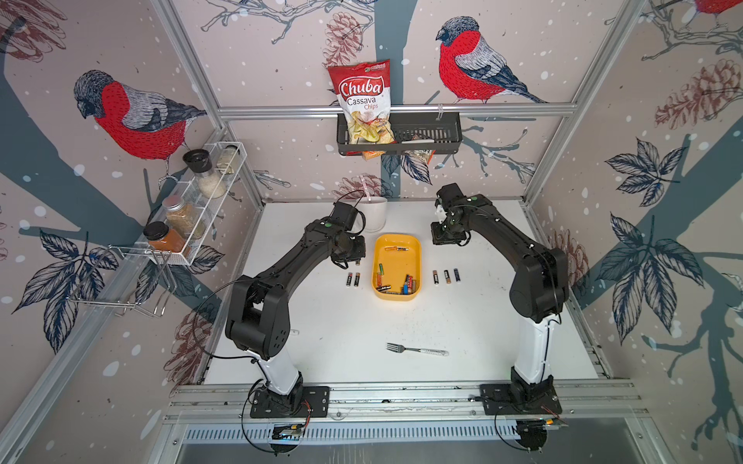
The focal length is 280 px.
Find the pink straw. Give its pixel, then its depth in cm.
(366, 193), 109.9 cm
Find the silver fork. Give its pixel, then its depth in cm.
(399, 348), 83.6 cm
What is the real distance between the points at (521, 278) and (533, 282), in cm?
2.0
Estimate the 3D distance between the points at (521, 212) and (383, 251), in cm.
63.0
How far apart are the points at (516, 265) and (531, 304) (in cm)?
7.6
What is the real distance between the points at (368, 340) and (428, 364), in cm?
18.9
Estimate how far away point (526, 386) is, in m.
0.638
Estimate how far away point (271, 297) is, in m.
0.462
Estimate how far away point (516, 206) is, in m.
1.228
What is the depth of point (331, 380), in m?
0.805
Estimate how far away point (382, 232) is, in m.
1.121
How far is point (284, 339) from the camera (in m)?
0.504
